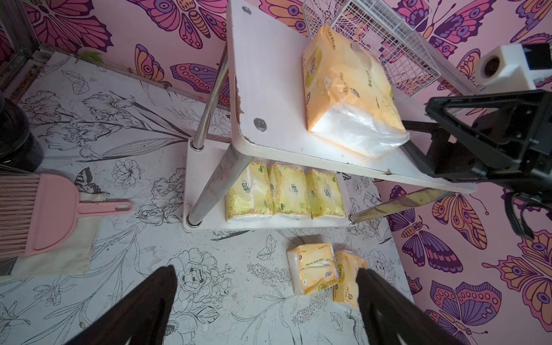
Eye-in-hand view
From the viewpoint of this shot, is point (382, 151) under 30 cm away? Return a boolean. True
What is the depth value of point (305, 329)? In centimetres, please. About 44.6 cm
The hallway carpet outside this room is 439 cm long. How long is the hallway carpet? 439 cm
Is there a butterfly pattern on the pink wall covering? Yes, there is.
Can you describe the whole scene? A white rack with metal posts holds a large orange-and-white pack on top and a row of yellow packs on its lower shelf, with more packs lying on the surface in front. The surface has a grey floral line pattern, and the wall behind is pink with butterflies. A pink dustpan-like item lies on the left, and a black mechanical arm reaches in from the right.
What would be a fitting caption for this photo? A robot gripper hovers near a white shelf rack holding yellow and orange packs.
